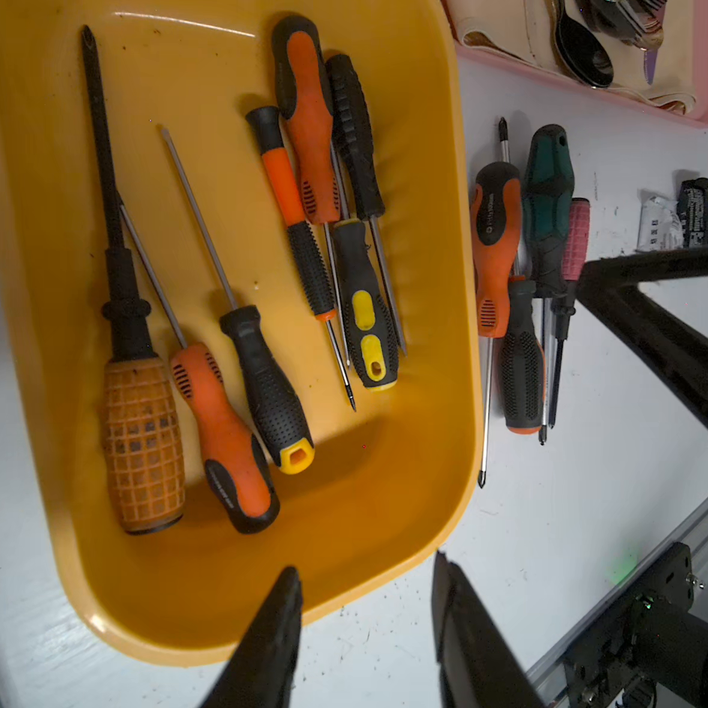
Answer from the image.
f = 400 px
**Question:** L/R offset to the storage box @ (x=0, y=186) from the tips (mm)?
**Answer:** left: 93 mm

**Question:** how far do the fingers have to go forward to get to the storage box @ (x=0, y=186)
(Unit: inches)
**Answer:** ~1.8 in

